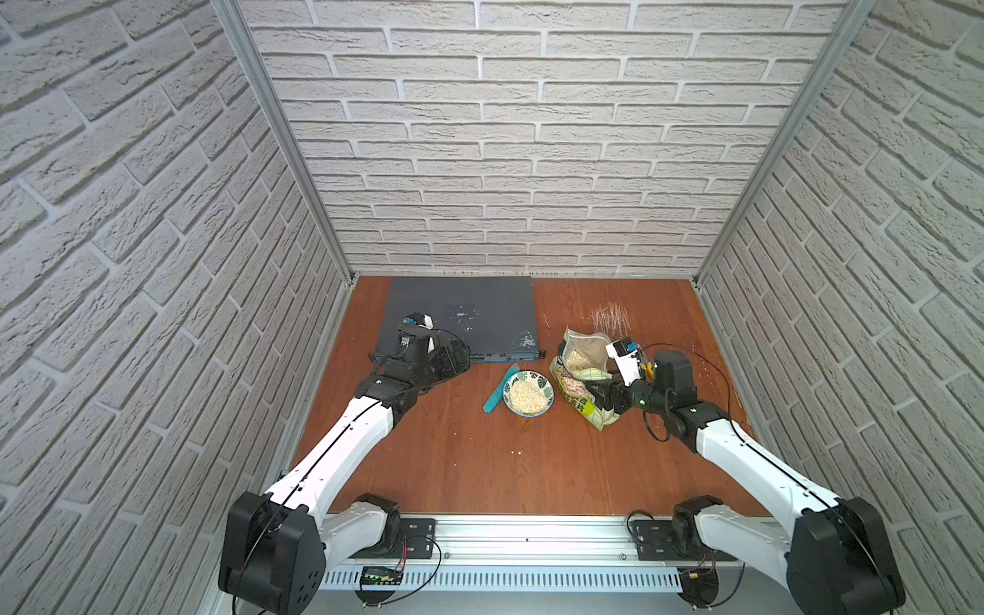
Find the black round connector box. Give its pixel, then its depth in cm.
(700, 586), 71.3 cm
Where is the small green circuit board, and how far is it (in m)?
(370, 575), 0.736 m
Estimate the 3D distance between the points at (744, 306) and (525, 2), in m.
0.932
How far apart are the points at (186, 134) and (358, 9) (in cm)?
39.1
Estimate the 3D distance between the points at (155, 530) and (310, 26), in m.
0.941
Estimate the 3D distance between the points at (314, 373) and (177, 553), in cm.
48.3
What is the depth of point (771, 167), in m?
0.934
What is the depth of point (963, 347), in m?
0.541
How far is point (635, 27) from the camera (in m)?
0.747
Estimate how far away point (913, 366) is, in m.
0.613
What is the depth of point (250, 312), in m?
0.799
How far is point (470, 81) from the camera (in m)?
0.819
